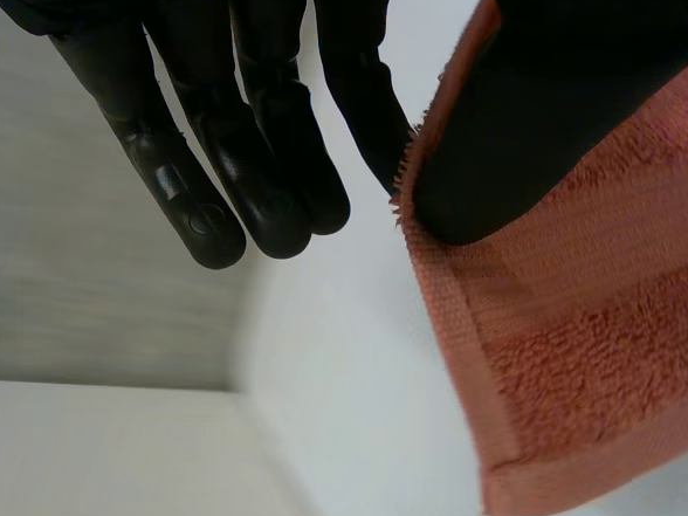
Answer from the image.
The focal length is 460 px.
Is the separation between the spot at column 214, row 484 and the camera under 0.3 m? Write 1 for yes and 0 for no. 0
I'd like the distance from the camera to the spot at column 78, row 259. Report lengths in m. Approximately 0.504 m.
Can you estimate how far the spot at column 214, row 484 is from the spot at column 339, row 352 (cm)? Roughly 19.7 cm in a straight line.
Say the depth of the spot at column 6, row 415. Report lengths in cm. About 45.5 cm from the camera.
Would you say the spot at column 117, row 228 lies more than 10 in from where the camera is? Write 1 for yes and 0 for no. 1
